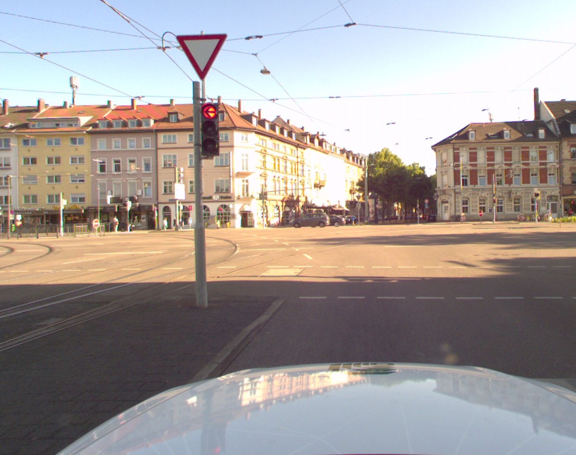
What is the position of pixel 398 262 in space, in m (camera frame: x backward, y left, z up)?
(-11.41, -3.32, -1.00)

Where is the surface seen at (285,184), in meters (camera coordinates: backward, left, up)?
(-70.61, -0.15, 7.37)

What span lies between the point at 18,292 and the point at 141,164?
56.7 meters

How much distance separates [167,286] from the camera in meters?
8.81

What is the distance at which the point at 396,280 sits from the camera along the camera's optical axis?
27.7 ft

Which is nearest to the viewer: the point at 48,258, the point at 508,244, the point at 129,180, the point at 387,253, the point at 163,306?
the point at 163,306

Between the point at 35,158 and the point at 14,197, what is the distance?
6.44m

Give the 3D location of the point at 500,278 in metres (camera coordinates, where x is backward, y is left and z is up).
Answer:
(-8.25, -4.73, -1.13)

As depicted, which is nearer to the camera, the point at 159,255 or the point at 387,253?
the point at 387,253

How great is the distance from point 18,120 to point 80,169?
1401 cm

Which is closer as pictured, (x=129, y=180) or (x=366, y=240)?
(x=366, y=240)

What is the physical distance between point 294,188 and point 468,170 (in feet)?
102

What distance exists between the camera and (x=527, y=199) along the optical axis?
2047 inches

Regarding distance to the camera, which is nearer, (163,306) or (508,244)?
(163,306)

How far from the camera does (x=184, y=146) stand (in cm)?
6128

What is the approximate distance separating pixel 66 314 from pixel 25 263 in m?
9.55

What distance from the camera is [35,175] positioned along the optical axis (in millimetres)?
65537

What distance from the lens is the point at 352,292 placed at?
7479 millimetres

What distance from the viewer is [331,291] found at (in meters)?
7.52

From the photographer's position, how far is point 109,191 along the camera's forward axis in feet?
208

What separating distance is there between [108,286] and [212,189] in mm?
52533

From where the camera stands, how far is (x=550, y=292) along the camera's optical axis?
6.72m

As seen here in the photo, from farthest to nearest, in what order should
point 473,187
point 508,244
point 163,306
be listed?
point 473,187
point 508,244
point 163,306
